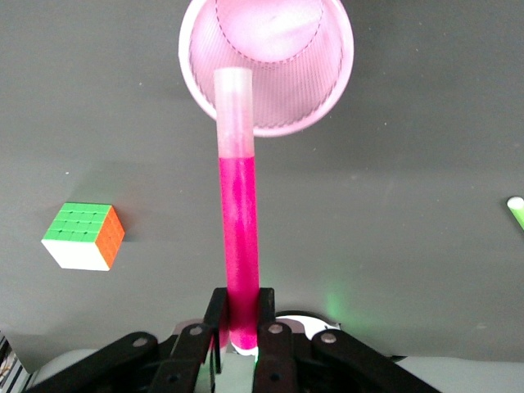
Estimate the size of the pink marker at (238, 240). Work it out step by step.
True size ≈ 12.7 cm
Endpoints: (232, 68), (242, 353)
Size in pixels = √((242 - 232)² + (353 - 68)²) = 285 px
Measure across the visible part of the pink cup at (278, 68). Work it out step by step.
True size ≈ 8.9 cm
Endpoints: (181, 68), (350, 68)
Size in pixels = 350 - 181 = 169 px
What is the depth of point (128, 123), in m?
0.307
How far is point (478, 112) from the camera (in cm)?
28.8
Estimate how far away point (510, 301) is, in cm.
54.6
